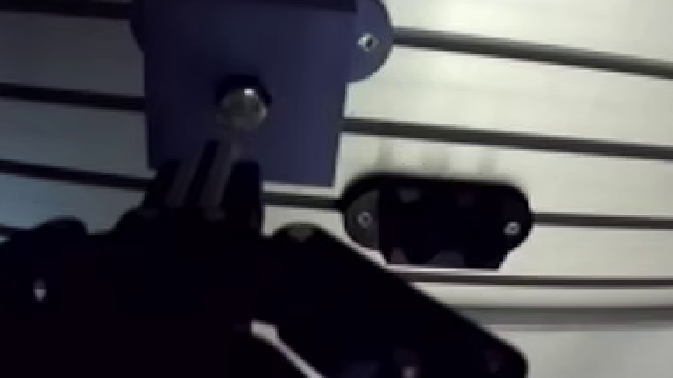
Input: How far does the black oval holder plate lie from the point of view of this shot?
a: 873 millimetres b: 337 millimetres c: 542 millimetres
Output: b
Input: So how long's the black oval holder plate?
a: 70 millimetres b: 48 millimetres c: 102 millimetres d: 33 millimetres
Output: c
